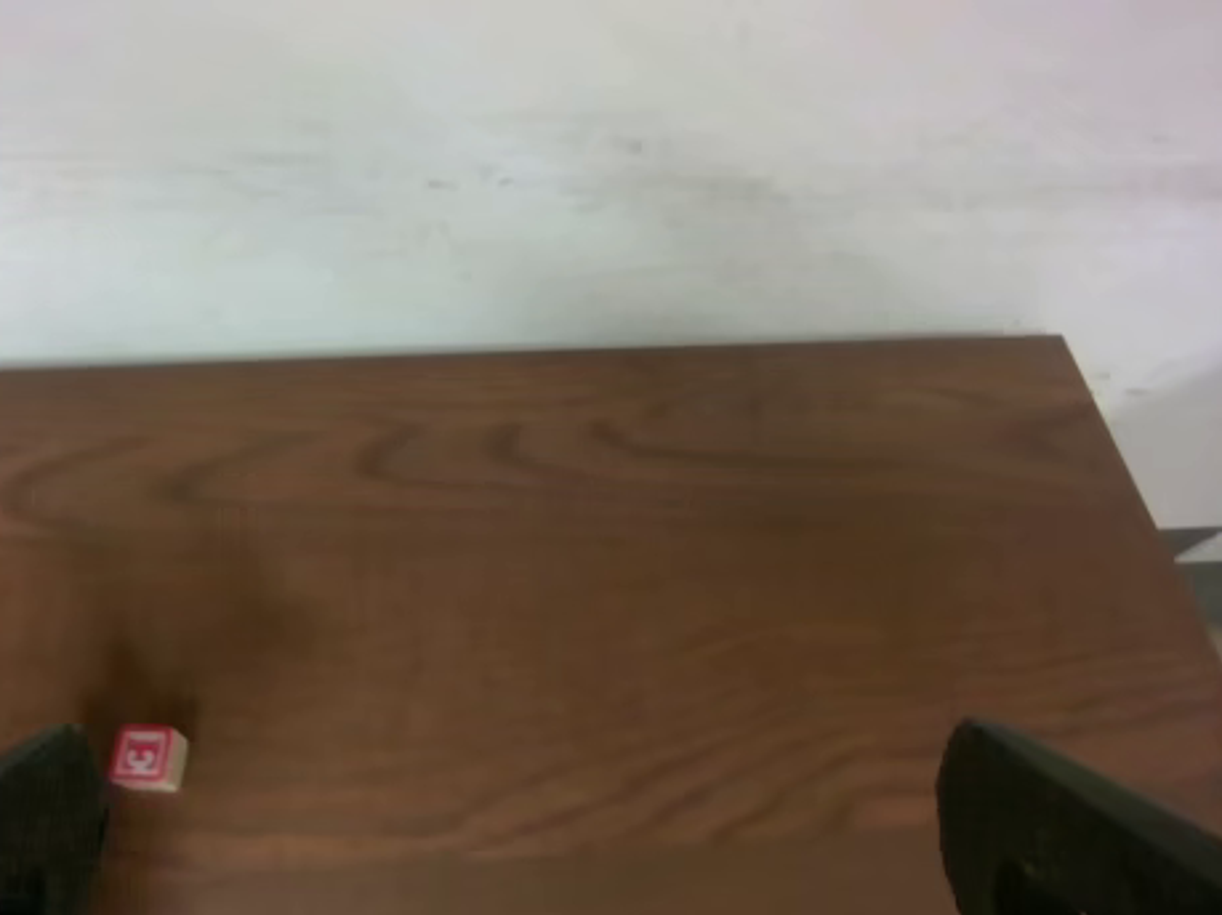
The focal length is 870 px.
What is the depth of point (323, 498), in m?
0.593
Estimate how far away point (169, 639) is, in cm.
53.9
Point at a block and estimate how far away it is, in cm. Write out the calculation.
Location: (150, 754)
Edge pixels: (115, 753), (184, 763)
Size in pixels = √((184 - 115)² + (763 - 753)²) = 70 px
True size ≈ 3.7 cm
Depth = focal length · true size / size in pixels = 870 · 3.7 / 70 = 46.0 cm
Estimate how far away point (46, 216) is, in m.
0.561
